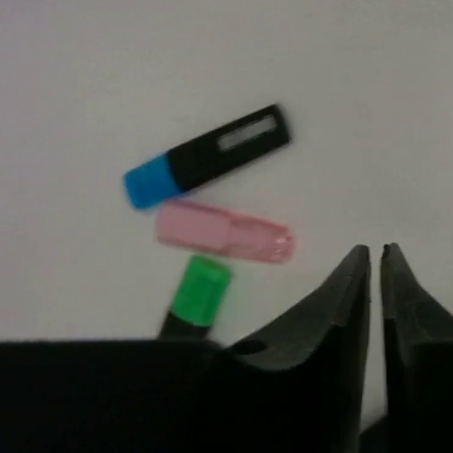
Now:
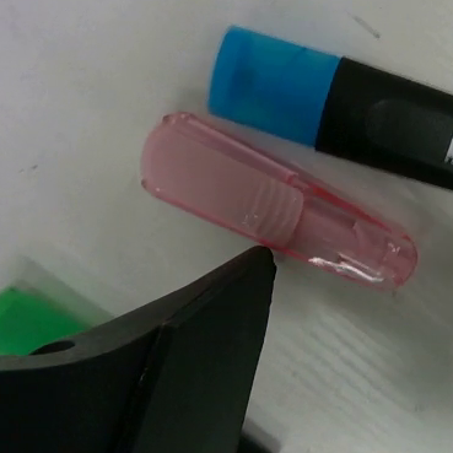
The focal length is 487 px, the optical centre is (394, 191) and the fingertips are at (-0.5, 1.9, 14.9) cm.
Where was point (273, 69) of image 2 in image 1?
[146, 177]
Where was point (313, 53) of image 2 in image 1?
[157, 158]
